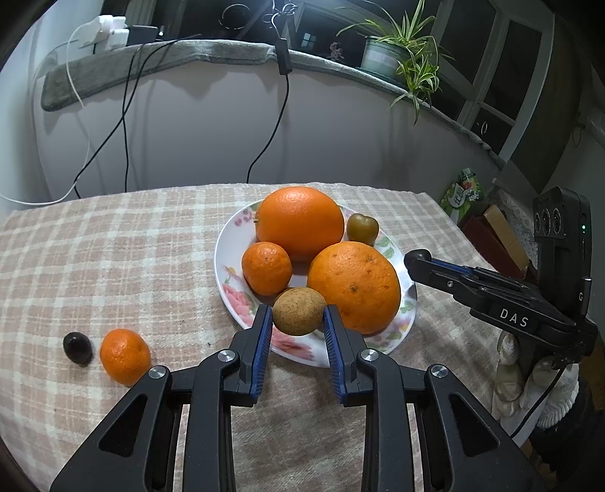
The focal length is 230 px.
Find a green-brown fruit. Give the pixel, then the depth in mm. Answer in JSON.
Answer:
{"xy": [362, 228], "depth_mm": 216}

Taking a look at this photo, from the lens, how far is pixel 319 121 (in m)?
0.413

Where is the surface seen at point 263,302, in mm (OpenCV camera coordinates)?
(-26, 39, 169)

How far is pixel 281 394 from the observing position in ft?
0.442

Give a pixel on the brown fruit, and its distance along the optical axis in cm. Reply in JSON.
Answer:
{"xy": [299, 310], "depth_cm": 11.3}

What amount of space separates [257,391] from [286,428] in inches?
3.25

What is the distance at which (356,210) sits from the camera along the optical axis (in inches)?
12.64

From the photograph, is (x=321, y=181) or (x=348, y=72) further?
(x=321, y=181)

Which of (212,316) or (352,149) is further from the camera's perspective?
(352,149)

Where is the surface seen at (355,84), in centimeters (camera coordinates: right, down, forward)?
(11.3, -32.9, 36.4)

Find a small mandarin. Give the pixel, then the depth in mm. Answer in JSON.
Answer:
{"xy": [267, 268], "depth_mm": 154}

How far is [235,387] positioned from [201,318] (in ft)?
0.358

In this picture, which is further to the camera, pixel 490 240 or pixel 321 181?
pixel 490 240

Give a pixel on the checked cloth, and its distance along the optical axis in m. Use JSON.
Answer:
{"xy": [114, 246], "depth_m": 0.175}

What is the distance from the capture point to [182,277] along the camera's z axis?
18.0cm

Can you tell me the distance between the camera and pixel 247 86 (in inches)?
12.46

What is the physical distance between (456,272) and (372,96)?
42.4 cm

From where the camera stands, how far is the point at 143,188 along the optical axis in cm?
37.9

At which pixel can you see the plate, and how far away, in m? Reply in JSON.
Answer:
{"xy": [227, 272], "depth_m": 0.162}

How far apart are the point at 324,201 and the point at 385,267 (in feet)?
0.233

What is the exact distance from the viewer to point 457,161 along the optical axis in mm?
630

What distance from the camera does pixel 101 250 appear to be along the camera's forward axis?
0.167m
